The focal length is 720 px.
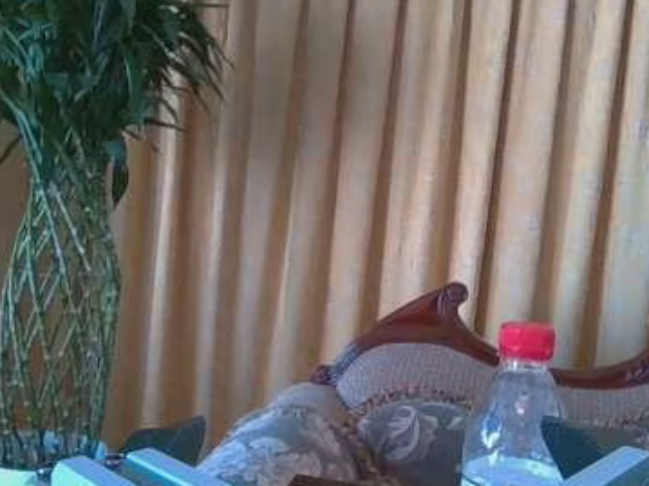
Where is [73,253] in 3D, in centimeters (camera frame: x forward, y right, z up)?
(185.7, -65.0, -2.9)

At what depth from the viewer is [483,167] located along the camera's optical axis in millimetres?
2306

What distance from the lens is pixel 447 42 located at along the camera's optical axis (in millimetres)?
2322

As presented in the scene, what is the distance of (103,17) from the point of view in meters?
1.754

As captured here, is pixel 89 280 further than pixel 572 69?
No

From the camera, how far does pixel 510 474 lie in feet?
1.306

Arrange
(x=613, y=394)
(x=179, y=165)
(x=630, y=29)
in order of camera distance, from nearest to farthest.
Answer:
(x=613, y=394) → (x=630, y=29) → (x=179, y=165)

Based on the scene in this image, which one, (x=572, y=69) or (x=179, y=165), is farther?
(x=179, y=165)

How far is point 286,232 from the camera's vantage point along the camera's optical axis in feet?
8.158

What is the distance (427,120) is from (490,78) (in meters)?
0.239

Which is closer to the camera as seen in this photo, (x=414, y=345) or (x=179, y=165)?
(x=414, y=345)

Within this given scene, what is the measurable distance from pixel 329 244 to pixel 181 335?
0.628 m

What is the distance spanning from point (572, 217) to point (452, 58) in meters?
0.642

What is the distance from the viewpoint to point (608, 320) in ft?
7.357

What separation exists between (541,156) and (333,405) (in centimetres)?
109.4

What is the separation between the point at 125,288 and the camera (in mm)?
2571

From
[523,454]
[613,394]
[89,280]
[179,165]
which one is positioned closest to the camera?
[523,454]

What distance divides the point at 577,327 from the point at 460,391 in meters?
0.737

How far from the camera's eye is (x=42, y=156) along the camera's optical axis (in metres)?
1.817

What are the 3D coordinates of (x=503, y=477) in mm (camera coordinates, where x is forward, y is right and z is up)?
(399, 102, -134)

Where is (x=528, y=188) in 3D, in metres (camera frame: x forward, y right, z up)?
(2.265, 0.654, 0.172)

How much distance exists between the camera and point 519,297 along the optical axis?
2282 mm

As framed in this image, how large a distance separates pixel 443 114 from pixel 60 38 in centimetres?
118.9
